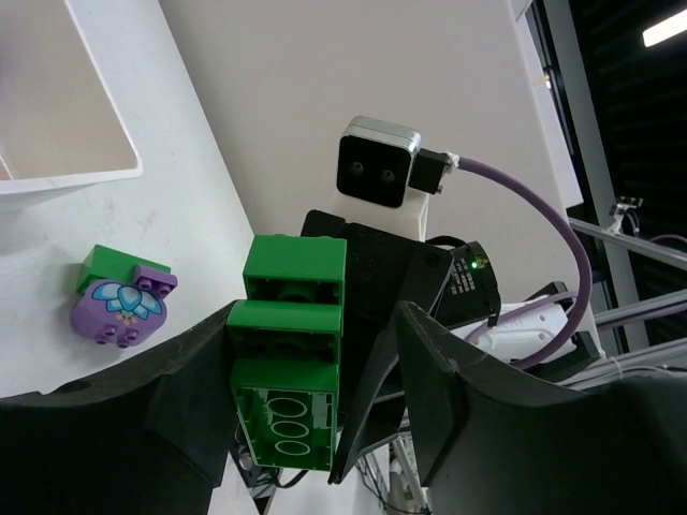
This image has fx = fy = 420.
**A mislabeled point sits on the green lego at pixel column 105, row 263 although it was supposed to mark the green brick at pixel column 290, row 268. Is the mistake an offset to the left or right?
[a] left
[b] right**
[a]

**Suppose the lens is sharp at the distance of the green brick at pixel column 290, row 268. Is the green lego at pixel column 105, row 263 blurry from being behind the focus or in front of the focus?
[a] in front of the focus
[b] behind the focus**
[b]

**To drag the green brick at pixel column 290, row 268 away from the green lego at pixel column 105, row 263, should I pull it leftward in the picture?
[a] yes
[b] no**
[b]

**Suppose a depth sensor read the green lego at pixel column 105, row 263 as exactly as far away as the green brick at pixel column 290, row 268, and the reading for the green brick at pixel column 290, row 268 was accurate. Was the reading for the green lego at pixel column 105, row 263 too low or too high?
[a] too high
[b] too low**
[b]

